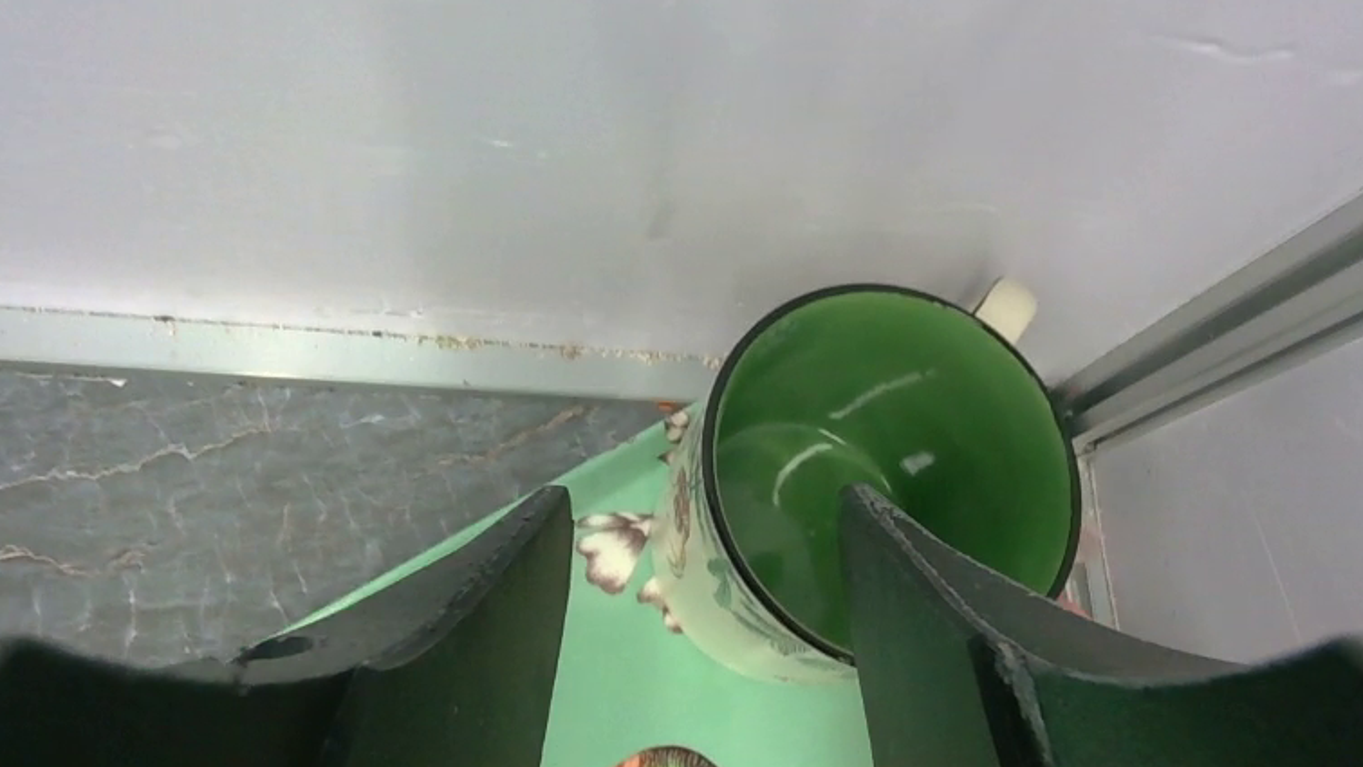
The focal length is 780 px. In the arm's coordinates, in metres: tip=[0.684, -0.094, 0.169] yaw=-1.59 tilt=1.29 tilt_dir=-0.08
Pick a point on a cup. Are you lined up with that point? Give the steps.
Cup: pixel (878, 390)
Where the gripper would land if it went straight down: (629, 612)
Error right in the picture: about 0.075 m
Error up in the picture: about 0.065 m
Picture right, in the arm's axes = (cos(yaw), sin(yaw)) = (cos(-1.59), sin(-1.59)) = (-0.019, -1.000)
Picture up, in the arm's axes = (-sin(yaw), cos(yaw)) = (1.000, -0.019)
Move = error right * picture right + error up * picture up = 0.075 * (-0.019, -1.000) + 0.065 * (1.000, -0.019) = (0.064, -0.076) m
New position = tip + move = (0.684, -0.094) + (0.064, -0.076) = (0.748, -0.170) m
Distance to move = sqrt(0.064^2 + (-0.076)^2) = 0.099 m
Lined up (within 0.02 m)? 0.099 >= 0.02, so no
